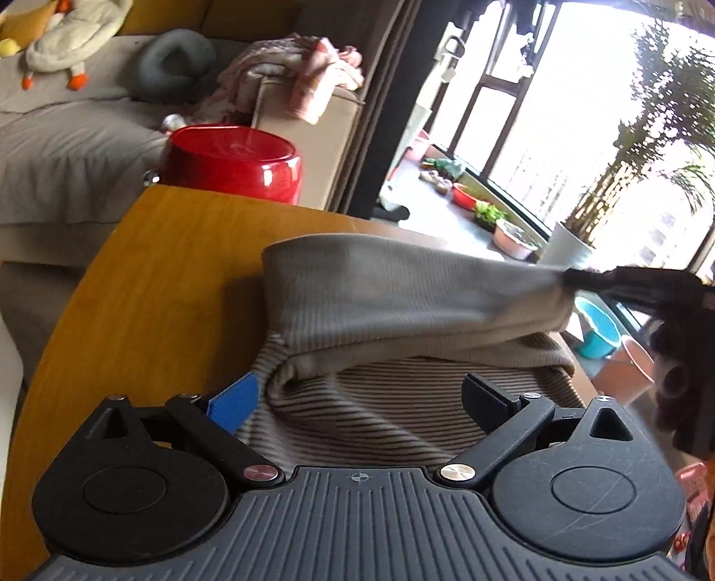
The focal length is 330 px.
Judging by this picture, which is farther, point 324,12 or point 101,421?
point 324,12

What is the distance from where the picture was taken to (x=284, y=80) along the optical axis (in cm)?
62.9

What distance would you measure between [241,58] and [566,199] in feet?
7.71

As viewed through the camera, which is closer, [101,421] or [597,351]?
[101,421]

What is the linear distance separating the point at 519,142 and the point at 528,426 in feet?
10.09

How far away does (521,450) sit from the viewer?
0.236 feet

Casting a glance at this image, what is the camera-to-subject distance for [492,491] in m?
0.05

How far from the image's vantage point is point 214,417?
98 mm

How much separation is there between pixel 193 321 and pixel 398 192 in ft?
7.44

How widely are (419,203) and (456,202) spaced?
49.8cm

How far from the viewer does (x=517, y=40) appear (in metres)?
2.13

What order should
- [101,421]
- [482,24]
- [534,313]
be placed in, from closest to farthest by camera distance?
[101,421] < [534,313] < [482,24]

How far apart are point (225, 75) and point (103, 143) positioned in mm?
360

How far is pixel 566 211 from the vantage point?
208.6 cm

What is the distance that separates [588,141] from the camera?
5.974 ft

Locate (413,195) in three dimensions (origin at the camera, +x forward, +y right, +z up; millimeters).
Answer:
(2401, 405, 742)

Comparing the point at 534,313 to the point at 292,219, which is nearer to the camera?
the point at 534,313

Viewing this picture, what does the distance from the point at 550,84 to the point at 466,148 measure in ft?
4.04

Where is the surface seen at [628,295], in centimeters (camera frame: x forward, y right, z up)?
(25.5, 27.0, -0.1)

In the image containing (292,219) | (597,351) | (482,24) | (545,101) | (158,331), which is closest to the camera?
(158,331)

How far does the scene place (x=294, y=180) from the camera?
0.52 meters

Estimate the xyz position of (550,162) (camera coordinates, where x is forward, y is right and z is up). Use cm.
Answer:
(219.8, 152.2, 105.1)

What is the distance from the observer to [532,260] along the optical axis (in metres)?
2.10
